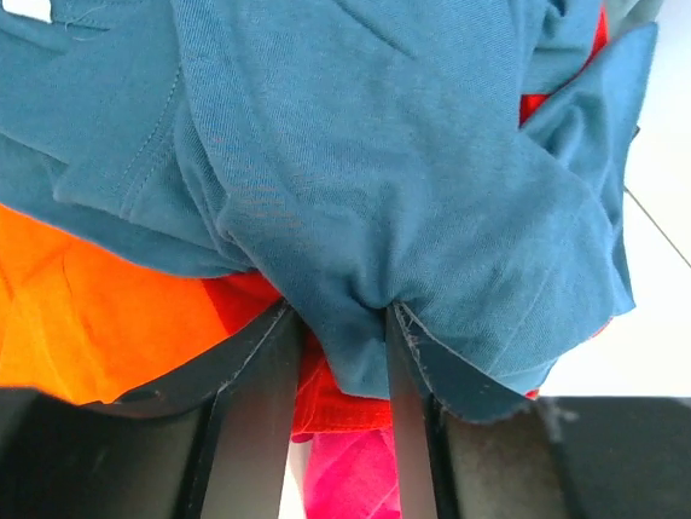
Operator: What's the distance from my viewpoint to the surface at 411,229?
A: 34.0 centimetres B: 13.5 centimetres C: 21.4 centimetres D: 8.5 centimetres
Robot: B
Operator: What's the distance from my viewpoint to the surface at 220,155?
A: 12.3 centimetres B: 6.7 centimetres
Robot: A
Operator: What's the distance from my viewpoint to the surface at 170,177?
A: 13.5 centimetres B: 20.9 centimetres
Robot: A
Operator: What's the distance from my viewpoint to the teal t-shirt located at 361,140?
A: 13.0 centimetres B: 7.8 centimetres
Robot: A
